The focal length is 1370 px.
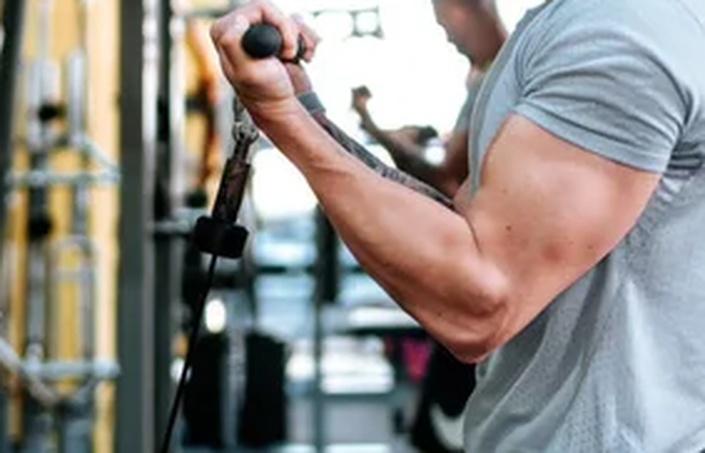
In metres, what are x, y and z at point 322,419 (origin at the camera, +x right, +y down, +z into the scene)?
(-0.11, 0.73, 5.25)

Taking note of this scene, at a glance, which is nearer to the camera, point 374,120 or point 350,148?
point 350,148

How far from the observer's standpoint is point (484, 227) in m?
1.08

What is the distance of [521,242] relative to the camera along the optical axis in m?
1.07

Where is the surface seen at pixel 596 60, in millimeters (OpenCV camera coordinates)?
(191, -130, 1068)

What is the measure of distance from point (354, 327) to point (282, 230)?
7.33ft

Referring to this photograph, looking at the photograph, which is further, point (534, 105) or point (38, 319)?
point (38, 319)

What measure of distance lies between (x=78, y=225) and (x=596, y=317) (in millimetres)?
3432

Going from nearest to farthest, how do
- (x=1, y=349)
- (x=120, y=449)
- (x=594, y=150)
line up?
(x=594, y=150) → (x=120, y=449) → (x=1, y=349)

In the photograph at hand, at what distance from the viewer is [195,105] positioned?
190 inches

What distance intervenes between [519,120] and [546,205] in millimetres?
73

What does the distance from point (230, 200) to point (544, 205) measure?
377mm

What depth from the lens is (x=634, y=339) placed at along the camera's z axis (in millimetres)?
1170

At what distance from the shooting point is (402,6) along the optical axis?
3959 mm

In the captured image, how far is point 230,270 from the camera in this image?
470 cm

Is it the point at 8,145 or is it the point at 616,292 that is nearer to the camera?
the point at 616,292

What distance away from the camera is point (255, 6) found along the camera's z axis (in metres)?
1.14

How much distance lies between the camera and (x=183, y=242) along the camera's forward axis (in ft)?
13.6

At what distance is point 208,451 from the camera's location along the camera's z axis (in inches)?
209

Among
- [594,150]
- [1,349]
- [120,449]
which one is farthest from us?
[1,349]

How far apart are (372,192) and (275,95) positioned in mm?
113

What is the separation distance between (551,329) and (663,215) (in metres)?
0.14

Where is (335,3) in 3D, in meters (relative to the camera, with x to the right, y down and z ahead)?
(-0.05, -0.61, 3.76)
